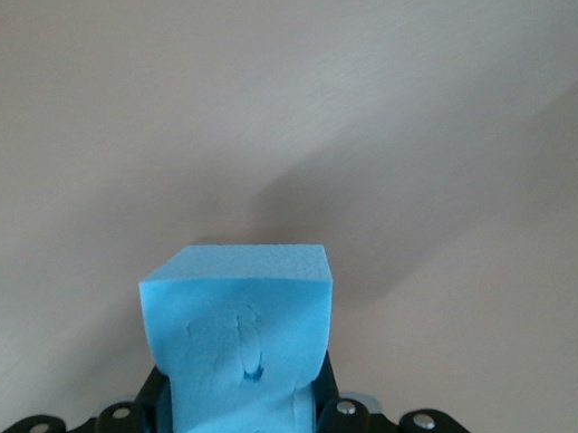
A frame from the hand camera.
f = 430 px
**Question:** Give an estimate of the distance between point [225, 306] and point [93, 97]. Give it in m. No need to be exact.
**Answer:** Approximately 0.15 metres.

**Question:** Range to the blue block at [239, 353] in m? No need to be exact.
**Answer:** Approximately 0.13 metres.

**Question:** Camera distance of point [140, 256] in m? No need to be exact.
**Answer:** Approximately 0.23 metres.

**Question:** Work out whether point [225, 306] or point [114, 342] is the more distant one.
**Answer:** Point [114, 342].

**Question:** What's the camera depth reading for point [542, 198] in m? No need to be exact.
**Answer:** Approximately 0.23 metres.

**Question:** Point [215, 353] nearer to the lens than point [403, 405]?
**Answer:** Yes.

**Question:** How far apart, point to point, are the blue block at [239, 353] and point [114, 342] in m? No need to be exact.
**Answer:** Approximately 0.14 metres.

